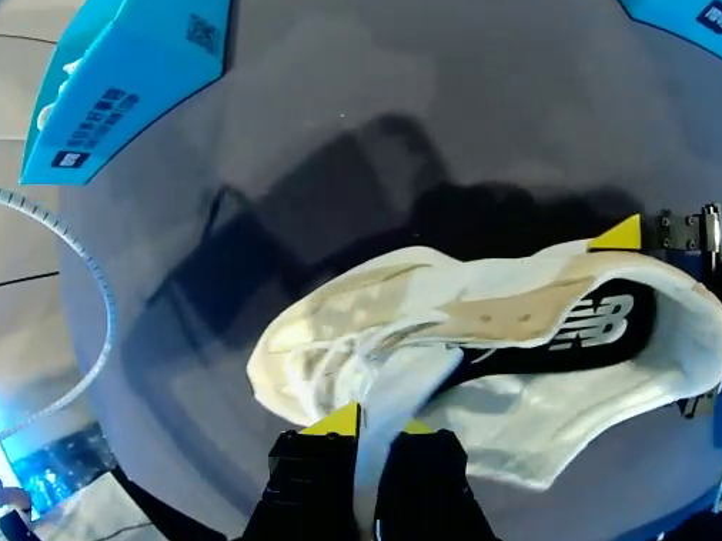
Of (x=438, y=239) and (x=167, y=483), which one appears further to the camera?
(x=167, y=483)

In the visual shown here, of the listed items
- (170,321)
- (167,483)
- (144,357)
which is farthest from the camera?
(167,483)

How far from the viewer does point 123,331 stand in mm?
326

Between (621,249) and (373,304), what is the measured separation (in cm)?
14.6

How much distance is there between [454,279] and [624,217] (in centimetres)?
14.9

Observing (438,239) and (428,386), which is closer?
(428,386)

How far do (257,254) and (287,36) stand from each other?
8.08 inches

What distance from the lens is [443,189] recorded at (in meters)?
0.19

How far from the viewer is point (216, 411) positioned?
11.02 inches

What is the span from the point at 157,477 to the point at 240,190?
1.843ft

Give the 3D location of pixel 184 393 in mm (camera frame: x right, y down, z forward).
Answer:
(-211, 143, 294)

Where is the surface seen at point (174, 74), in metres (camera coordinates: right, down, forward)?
(-0.179, -0.191, 0.204)

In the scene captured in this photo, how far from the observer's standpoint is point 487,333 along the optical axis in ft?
0.31

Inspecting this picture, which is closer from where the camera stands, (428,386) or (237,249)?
(428,386)

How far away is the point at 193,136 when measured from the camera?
249 mm

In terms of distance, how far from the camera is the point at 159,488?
389mm

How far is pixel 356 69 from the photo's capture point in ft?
0.65

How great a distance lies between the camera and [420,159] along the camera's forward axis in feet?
0.63

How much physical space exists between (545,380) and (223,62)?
380mm

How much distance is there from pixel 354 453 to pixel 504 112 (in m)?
0.21

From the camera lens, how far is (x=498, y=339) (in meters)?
0.09

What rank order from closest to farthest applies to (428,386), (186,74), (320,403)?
(428,386) → (320,403) → (186,74)

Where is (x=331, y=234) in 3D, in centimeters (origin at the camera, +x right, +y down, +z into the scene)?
(-2.1, -2.6, 21.7)
